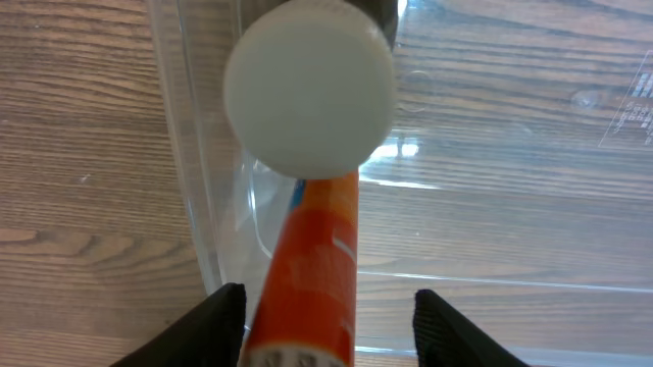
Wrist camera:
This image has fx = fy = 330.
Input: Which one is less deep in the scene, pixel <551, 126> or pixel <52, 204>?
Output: Pixel <551, 126>
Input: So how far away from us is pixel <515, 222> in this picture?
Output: 20.7 centimetres
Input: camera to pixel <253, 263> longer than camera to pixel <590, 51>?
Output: Yes
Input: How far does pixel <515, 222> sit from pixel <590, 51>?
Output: 10.2 centimetres
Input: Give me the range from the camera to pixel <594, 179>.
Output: 18.8 centimetres
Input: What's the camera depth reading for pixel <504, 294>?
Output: 24.1 centimetres
